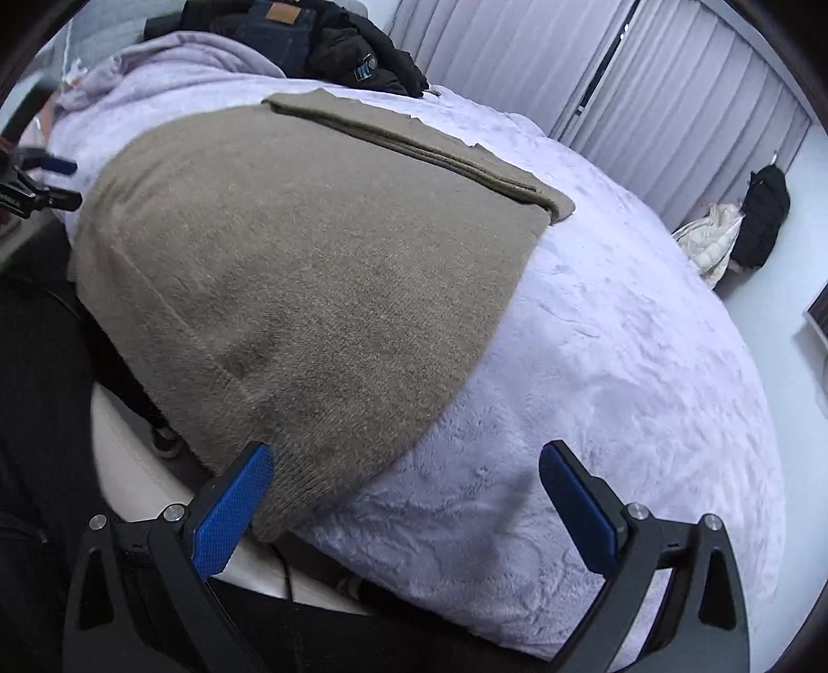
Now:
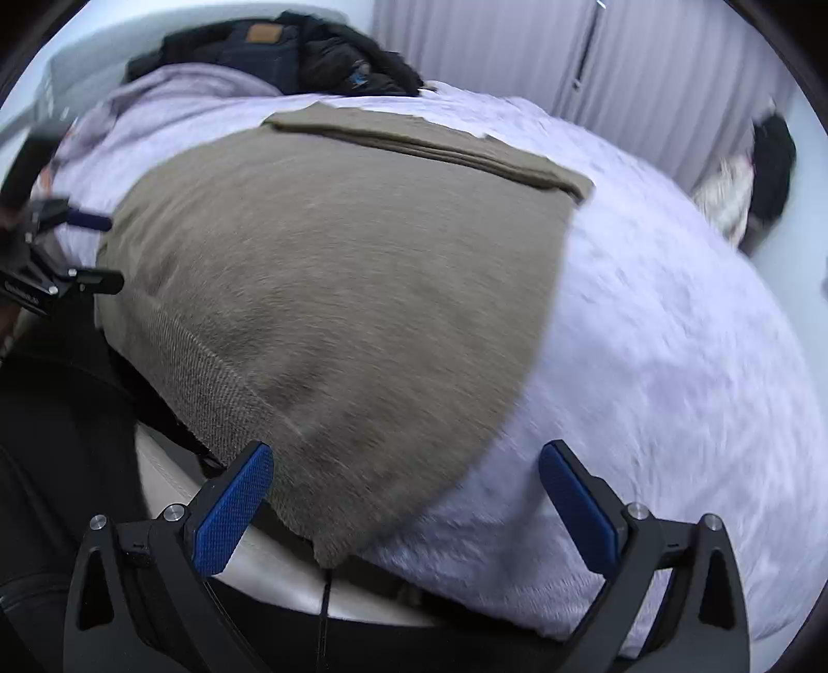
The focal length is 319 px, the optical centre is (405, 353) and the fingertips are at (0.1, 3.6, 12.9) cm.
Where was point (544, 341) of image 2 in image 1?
[493, 339]
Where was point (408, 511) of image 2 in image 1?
[342, 486]
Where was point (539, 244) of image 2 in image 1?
[505, 251]
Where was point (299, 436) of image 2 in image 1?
[249, 403]
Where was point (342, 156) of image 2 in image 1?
[332, 143]
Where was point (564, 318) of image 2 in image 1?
[517, 320]
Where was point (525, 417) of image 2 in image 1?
[466, 407]
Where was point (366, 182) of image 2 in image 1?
[349, 170]
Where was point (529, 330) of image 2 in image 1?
[480, 326]
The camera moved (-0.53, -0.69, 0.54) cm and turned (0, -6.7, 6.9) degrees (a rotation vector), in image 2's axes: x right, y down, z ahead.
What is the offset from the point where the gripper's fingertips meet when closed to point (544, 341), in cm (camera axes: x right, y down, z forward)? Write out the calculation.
Same point in image 1: (493, 339)
Lens distortion: small
With the camera's turn undone = (493, 339) rotated by (0, 6.7, -6.9) degrees = (532, 325)
Disparity in y = 325 - 341 = -16 px
Pixels from centre = 325 - 353 = -28 px
Depth = (focal length * move down - pixels from centre * move ahead) / disparity = (319 * (-0.69) - (-28) * 0.54) / (-16) = (-220.11 - (-15.12)) / (-16) = -204.99 / (-16) = 12.8 cm
Right of the camera ~ 6.0 cm
Down from the camera ~ -0.5 cm
From the fingertips = (right, down, depth) - fingertips = (6.0, -0.5, 12.8) - (0.1, 3.6, 12.9) = (5.9, -4.1, -0.1) cm
Between the fingers? no
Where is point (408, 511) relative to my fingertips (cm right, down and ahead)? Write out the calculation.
Same point in image 1: (342, 486)
Lens distortion: too large to triangulate
Depth ~ 11.6 cm
Right of the camera ~ 0.1 cm
Down from the camera ~ 6.3 cm
From the fingertips = (right, down, depth) - fingertips = (0.1, 6.3, 11.6) - (0.1, 3.6, 12.9) = (0.0, 2.7, -1.3) cm
Between the fingers? no
